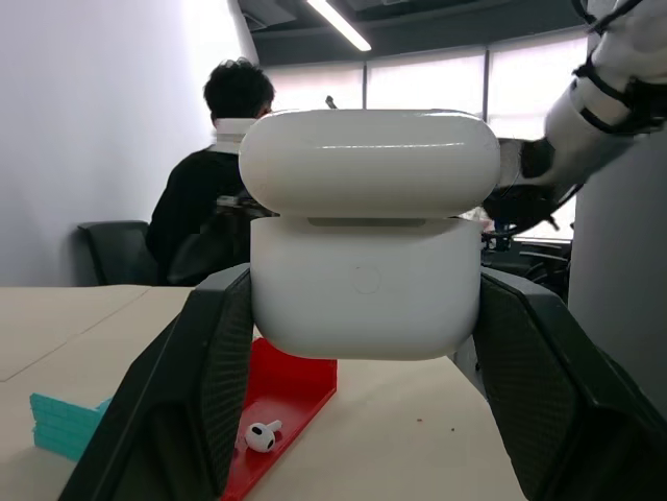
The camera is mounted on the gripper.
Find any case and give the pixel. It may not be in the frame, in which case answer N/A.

(366, 234)

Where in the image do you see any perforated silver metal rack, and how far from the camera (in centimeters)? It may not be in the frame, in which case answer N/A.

N/A

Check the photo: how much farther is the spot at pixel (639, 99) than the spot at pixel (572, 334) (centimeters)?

The spot at pixel (639, 99) sits 23.4 cm further back.

